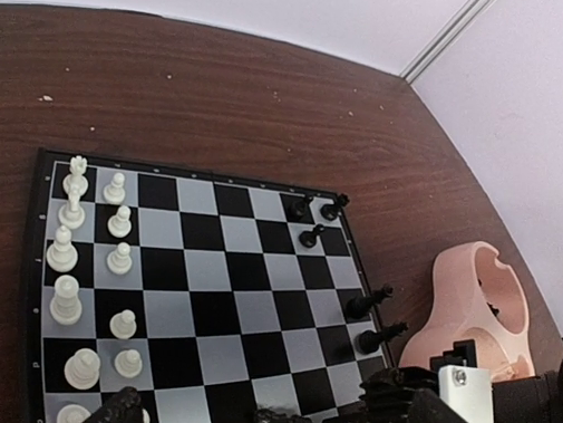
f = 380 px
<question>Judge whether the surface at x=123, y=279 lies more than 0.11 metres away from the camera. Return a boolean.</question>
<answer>true</answer>
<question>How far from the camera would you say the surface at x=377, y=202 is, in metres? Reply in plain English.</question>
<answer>Seen from the camera, the surface at x=377, y=202 lies at a depth of 0.447 metres.</answer>
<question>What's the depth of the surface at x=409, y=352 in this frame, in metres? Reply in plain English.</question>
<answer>Looking through the camera, the surface at x=409, y=352 is about 0.325 metres away.</answer>
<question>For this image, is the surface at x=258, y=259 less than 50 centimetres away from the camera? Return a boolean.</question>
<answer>true</answer>
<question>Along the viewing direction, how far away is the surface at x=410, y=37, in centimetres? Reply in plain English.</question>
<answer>From the lens, the surface at x=410, y=37 is about 73.8 centimetres away.</answer>
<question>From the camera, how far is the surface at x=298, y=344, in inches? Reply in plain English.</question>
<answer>The camera is separated from the surface at x=298, y=344 by 10.3 inches.</answer>
